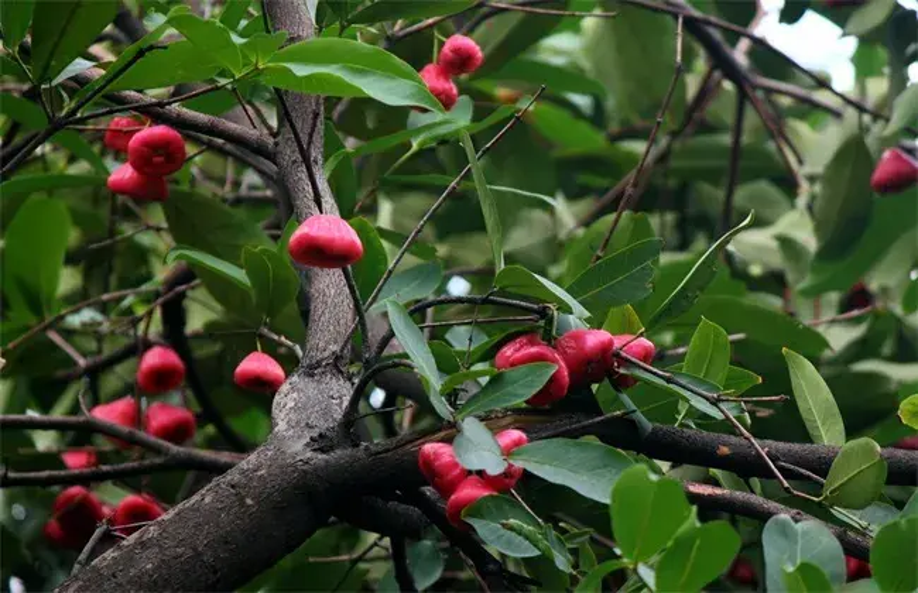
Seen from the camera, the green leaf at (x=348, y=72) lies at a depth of 46 in.
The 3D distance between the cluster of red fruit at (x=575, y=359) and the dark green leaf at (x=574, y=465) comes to 4 in.
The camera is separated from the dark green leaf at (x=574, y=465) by 43 in.
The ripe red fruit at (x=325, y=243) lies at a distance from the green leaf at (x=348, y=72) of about 4 in.
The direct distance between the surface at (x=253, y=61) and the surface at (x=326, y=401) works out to 8 in.
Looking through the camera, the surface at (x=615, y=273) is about 47 in away.
